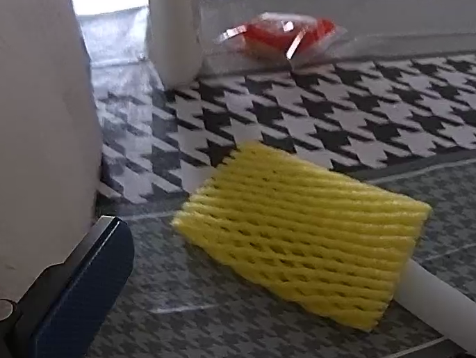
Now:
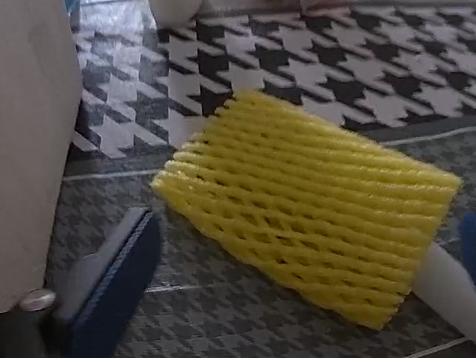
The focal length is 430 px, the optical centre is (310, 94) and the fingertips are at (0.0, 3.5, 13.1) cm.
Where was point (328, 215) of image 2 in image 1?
[322, 241]
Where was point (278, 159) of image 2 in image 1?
[277, 198]
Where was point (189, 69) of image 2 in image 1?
[195, 126]
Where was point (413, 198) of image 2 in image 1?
[391, 223]
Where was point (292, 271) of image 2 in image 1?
[295, 287]
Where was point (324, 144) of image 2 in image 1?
[315, 184]
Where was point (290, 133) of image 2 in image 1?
[286, 176]
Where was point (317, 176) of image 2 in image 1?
[311, 210]
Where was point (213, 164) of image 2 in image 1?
[224, 204]
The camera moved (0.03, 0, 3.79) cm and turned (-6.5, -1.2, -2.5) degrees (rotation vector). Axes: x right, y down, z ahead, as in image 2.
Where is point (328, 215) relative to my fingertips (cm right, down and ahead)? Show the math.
In image 1: (322, 241)
Lens distortion: too large to triangulate
Depth by eye ≈ 15.6 cm
Right of the camera = (x - centre x) · depth / focal length = (328 - 310) · 15.6 / 430 = 0.7 cm
Down from the camera = (y - centre y) · depth / focal length = (215 - 94) · 15.6 / 430 = 4.4 cm
From the fingertips = (right, down, depth) - fingertips = (0.7, 4.4, 15.6) - (0.0, 3.5, 13.1) = (0.7, 0.9, 2.5) cm
Between the fingers? no
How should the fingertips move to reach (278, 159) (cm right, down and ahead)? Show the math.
In image 1: (277, 198)
Lens distortion: too large to triangulate
Depth by eye ≈ 17.3 cm
Right of the camera = (x - centre x) · depth / focal length = (278 - 310) · 17.3 / 430 = -1.3 cm
Down from the camera = (y - centre y) · depth / focal length = (159 - 94) · 17.3 / 430 = 2.6 cm
From the fingertips = (right, down, depth) - fingertips = (-1.3, 2.6, 17.3) - (0.0, 3.5, 13.1) = (-1.3, -0.9, 4.2) cm
Between the fingers? no
